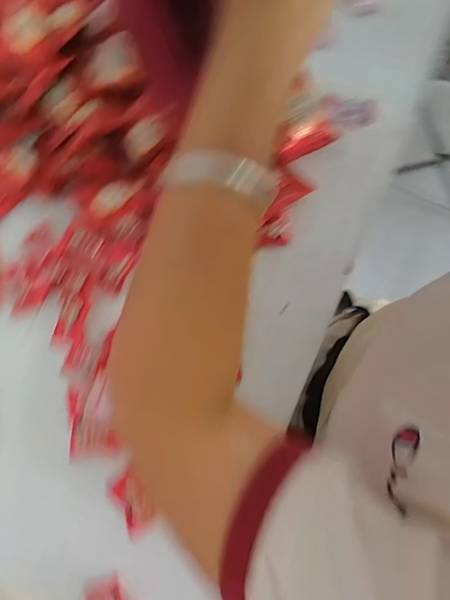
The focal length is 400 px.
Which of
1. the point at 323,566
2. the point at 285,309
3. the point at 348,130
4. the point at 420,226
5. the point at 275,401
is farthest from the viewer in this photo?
the point at 420,226

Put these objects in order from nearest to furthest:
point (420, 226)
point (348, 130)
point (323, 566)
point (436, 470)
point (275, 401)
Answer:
point (323, 566) → point (436, 470) → point (275, 401) → point (348, 130) → point (420, 226)

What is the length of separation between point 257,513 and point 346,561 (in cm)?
4.7

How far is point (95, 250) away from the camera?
1.102 feet

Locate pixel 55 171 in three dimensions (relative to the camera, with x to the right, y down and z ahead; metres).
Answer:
(-0.152, -0.115, 0.346)

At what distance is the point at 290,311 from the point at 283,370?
55 millimetres

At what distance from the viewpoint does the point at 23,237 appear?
0.335 m

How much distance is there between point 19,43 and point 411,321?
0.392m

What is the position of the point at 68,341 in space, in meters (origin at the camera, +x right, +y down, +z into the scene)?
(-0.134, 0.035, 0.323)

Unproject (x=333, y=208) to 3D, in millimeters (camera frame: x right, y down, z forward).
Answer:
(100, -85, 391)

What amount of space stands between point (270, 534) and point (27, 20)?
419 mm

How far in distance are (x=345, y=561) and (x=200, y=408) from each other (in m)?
0.080

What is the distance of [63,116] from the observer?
365 mm

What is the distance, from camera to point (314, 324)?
0.364m

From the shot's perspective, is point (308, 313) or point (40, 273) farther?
point (308, 313)

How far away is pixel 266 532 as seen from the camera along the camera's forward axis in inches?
5.87

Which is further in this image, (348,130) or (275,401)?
(348,130)

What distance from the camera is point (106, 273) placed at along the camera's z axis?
0.336m

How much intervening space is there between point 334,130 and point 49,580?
45.9cm

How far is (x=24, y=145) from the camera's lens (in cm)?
35.2

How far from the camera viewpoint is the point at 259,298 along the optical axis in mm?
355

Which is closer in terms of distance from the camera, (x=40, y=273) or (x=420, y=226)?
(x=40, y=273)

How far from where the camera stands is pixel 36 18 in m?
0.335
